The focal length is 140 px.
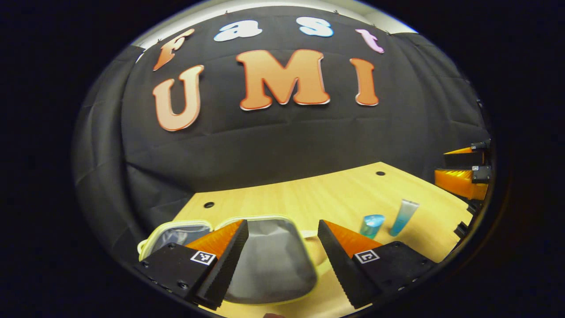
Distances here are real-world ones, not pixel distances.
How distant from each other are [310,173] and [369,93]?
607mm

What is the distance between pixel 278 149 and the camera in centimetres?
65.2

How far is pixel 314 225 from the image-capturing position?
0.391 m

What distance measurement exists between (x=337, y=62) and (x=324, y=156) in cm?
56.5

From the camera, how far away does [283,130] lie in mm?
617

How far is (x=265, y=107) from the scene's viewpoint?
1.832 feet

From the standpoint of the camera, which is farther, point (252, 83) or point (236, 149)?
point (236, 149)

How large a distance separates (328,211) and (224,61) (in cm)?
80.6

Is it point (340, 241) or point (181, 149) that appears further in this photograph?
point (181, 149)

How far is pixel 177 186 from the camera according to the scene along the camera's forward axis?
2.091 ft

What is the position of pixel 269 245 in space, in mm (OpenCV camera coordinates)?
(-35, 261, 321)

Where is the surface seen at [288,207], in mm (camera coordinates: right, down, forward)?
(24, 204, 515)

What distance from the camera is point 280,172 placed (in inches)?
27.84

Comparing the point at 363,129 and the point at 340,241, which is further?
the point at 363,129

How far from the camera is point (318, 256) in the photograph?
0.267 meters

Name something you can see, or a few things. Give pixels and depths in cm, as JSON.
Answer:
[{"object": "open suitcase", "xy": [269, 260], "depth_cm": 26.4}, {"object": "table", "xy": [309, 198], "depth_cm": 54.8}]

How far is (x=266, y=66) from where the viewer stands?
47.0cm

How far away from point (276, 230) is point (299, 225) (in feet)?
0.266
